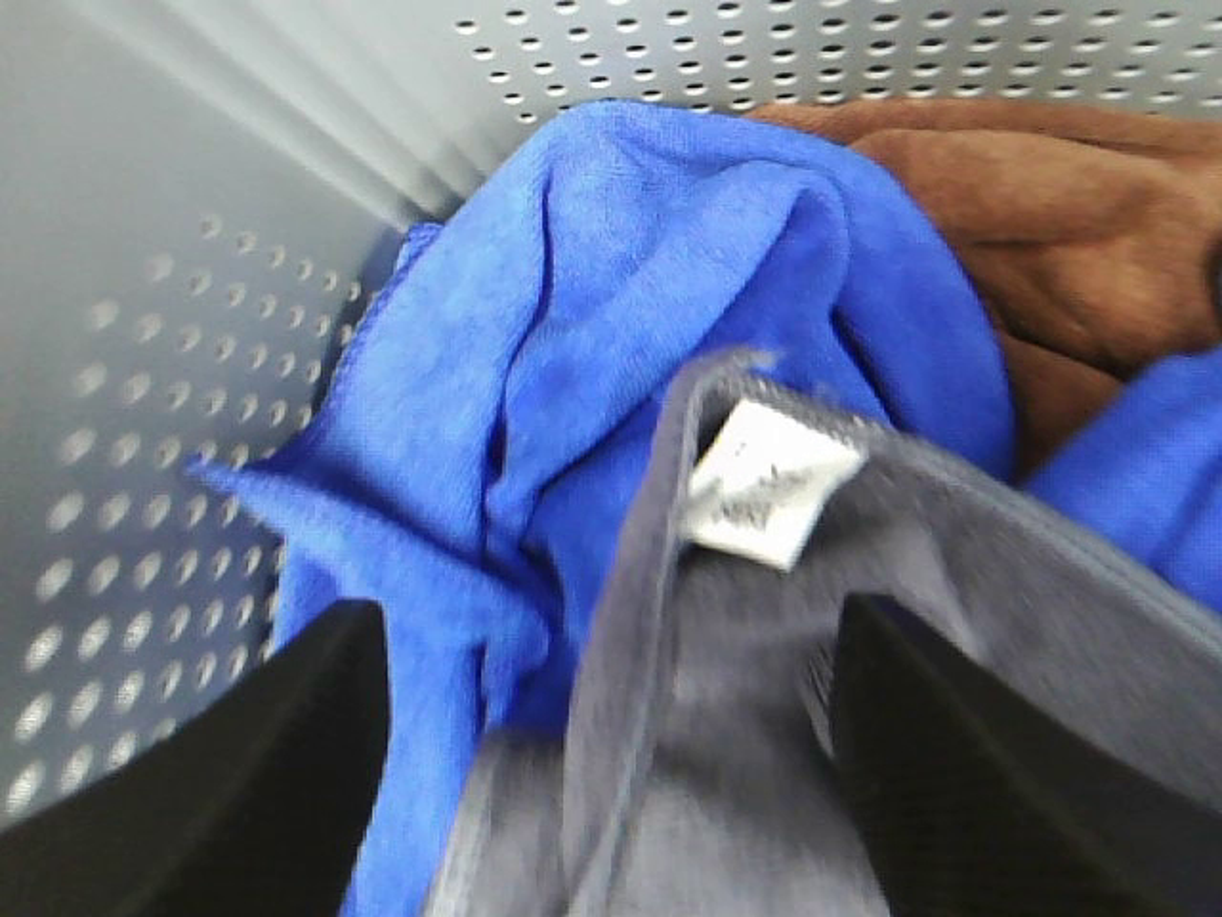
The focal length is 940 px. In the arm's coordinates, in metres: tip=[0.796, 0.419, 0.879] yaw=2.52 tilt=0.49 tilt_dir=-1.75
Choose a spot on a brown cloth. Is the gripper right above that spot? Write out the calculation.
Brown cloth: pixel (1032, 213)
Spot straight below the gripper: (651, 624)
Gap right in the image ≈ 0.073 m
Gap up in the image ≈ 0.085 m
Image right, in the arm's axes = (cos(yaw), sin(yaw)) = (cos(2.52), sin(2.52)) = (-0.813, 0.582)
Image up, in the arm's axes = (-sin(yaw), cos(yaw)) = (-0.582, -0.813)
Move = gap right × image right + gap up × image up = 0.073 × (-0.813, 0.582) + 0.085 × (-0.582, -0.813) = (-0.109, -0.027) m
New position = tip + move = (0.796, 0.419) + (-0.109, -0.027) = (0.687, 0.392) m
Length of the move = √((-0.109)² + (-0.027)²) = 0.112 m
Lined up (within 0.02 m)? 0.112 ≥ 0.02, so no
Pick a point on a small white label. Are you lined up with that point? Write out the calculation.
Small white label: pixel (764, 490)
Spot straight below the gripper: (651, 624)
Gap right in the image ≈ 0.018 m
Gap up in the image ≈ 0.023 m
Image right, in the arm's axes = (cos(yaw), sin(yaw)) = (cos(2.52), sin(2.52)) = (-0.813, 0.582)
Image up, in the arm's axes = (-sin(yaw), cos(yaw)) = (-0.582, -0.813)
Move = gap right × image right + gap up × image up = 0.018 × (-0.813, 0.582) + 0.023 × (-0.582, -0.813) = (-0.028, -0.008) m
New position = tip + move = (0.796, 0.419) + (-0.028, -0.008) = (0.768, 0.411) m
Length of the move = √((-0.028)² + (-0.008)²) = 0.029 m
Lined up (within 0.02 m)? 0.029 ≥ 0.02, so no
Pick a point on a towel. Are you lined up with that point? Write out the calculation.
Towel: pixel (764, 688)
Spot straight below the gripper: (651, 624)
Gap right in the image ≈ 0.017 m
Gap up in the image ≈ -0.012 m
Image right, in the arm's axes = (cos(yaw), sin(yaw)) = (cos(2.52), sin(2.52)) = (-0.813, 0.582)
Image up, in the arm's axes = (-sin(yaw), cos(yaw)) = (-0.582, -0.813)
Move = gap right × image right + gap up × image up = 0.017 × (-0.813, 0.582) + (-0.012) × (-0.582, -0.813) = (-0.007, 0.020) m
New position = tip + move = (0.796, 0.419) + (-0.007, 0.020) = (0.789, 0.439) m
Length of the move = √((-0.007)² + 0.020²) = 0.021 m
Lined up (within 0.02 m)? 0.021 ≥ 0.02, so no
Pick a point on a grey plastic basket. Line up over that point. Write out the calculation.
Grey plastic basket: pixel (172, 289)
Spot straight below the gripper: (651, 624)
Gap right in the image ≈ -0.082 m
Gap up in the image ≈ 0.056 m
Image right, in the arm's axes = (cos(yaw), sin(yaw)) = (cos(2.52), sin(2.52)) = (-0.813, 0.582)
Image up, in the arm's axes = (-sin(yaw), cos(yaw)) = (-0.582, -0.813)
Move = gap right × image right + gap up × image up = -0.082 × (-0.813, 0.582) + 0.056 × (-0.582, -0.813) = (0.034, -0.093) m
New position = tip + move = (0.796, 0.419) + (0.034, -0.093) = (0.830, 0.326) m
Length of the move = √(0.034² + (-0.093)²) = 0.099 m
Already lined up (within 0.02 m)? 0.099 ≥ 0.02, so no
